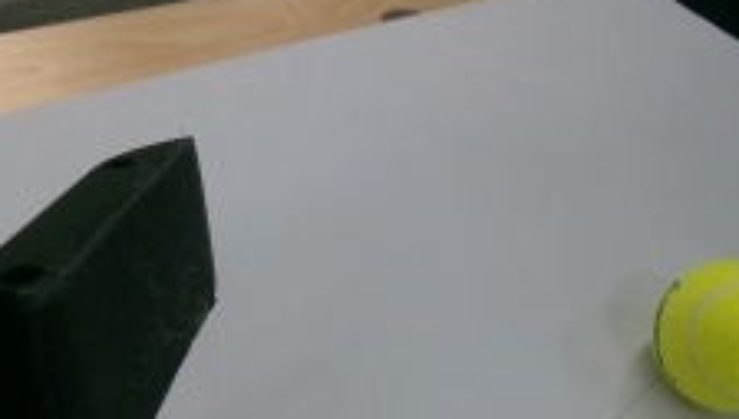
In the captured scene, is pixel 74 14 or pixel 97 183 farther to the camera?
pixel 74 14

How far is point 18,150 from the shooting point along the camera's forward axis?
36.3 cm

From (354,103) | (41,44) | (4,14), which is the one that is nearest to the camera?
(354,103)

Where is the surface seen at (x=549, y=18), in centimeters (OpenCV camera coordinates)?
(14.9, -15.7, 58.3)

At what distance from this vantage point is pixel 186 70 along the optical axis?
0.435 metres

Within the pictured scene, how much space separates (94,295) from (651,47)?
590 millimetres

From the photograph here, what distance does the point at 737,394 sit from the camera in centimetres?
27.6

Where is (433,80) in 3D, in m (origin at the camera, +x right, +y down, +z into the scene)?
(0.044, -0.084, 0.474)

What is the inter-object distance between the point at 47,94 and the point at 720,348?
382mm

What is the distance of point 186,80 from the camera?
0.428 m

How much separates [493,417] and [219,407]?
0.358ft

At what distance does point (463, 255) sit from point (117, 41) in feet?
0.913

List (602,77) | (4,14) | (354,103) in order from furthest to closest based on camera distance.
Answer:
(4,14)
(602,77)
(354,103)

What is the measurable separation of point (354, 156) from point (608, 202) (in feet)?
0.494

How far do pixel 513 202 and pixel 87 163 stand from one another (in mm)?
218

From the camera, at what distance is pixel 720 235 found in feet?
1.337

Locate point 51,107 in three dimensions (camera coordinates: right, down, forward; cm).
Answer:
(-16.2, -5.2, 39.1)

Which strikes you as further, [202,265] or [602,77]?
[602,77]

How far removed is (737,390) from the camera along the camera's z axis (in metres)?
0.274

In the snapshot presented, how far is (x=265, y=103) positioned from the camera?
0.422 meters

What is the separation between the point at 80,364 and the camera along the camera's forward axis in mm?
73

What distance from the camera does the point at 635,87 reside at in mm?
522

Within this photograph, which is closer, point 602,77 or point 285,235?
point 285,235
